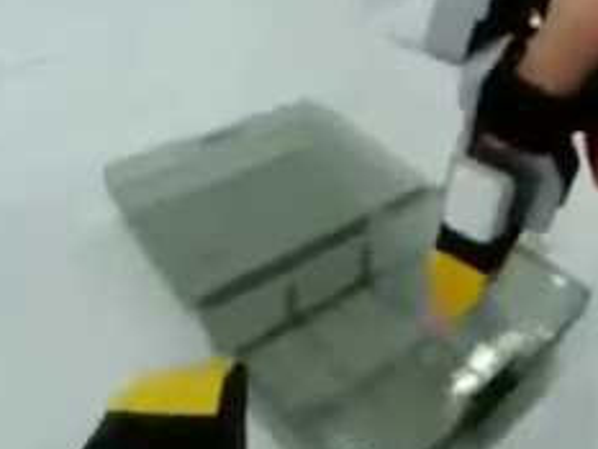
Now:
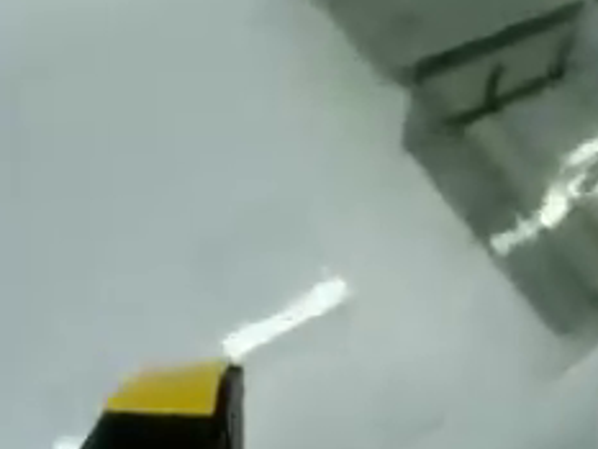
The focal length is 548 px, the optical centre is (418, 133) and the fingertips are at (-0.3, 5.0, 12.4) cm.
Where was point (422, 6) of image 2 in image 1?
[223, 237]
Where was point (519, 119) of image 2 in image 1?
[324, 329]
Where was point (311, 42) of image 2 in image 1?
[137, 271]
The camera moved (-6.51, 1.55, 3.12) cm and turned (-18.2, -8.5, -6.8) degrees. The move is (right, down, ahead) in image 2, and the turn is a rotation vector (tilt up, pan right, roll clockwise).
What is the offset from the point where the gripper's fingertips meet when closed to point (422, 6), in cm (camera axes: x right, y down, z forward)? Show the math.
Match in image 1: (223, 237)
Lens distortion: too large to triangulate
Depth ≈ 26.4 cm
Right of the camera = (x - centre x) × depth / focal length = (422 - 418) × 26.4 / 548 = 0.2 cm
Down from the camera = (y - centre y) × depth / focal length = (6 - 133) × 26.4 / 548 = -6.1 cm
From the fingertips = (right, down, depth) - fingertips = (0.2, -6.1, 26.4) - (-0.3, 5.0, 12.4) = (0.5, -11.1, 14.0) cm
Between the fingers? no
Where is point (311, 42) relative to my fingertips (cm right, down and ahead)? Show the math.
Match in image 1: (137, 271)
Lens distortion: too large to triangulate
Depth ≈ 27.4 cm
Right of the camera ≈ -5.4 cm
Down from the camera ≈ -4.7 cm
From the fingertips = (right, down, depth) - fingertips = (-5.4, -4.7, 27.4) - (-0.3, 5.0, 12.4) = (-5.1, -9.7, 15.0) cm
Between the fingers? no
